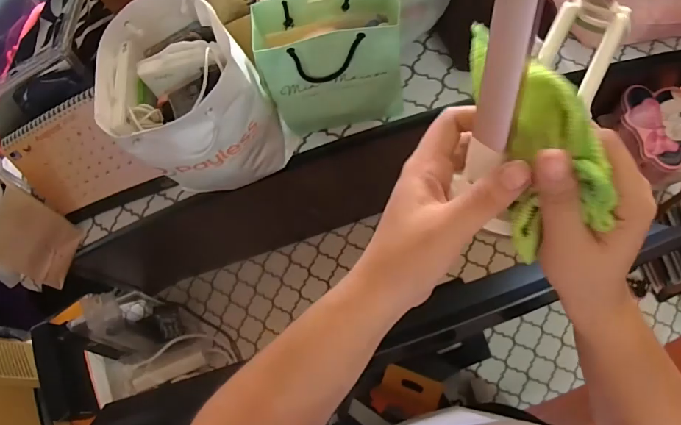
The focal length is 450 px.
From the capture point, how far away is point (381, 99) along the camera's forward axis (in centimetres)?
50.6

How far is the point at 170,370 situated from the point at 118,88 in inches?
23.21

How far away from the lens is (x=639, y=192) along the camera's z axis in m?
0.182

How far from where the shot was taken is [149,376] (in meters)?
0.824

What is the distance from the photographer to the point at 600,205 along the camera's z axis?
18.5cm

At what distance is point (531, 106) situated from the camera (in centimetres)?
20.1

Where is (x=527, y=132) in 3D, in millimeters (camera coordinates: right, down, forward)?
(91, -40, 207)

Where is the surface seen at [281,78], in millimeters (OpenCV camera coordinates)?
(-67, -139, 463)

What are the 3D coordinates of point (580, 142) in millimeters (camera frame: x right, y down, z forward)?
(105, -33, 178)

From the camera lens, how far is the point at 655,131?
60.7 centimetres

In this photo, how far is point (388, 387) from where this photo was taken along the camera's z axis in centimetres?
59.3

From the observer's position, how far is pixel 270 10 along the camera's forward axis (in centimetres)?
45.7

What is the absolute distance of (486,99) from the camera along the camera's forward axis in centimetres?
20.9
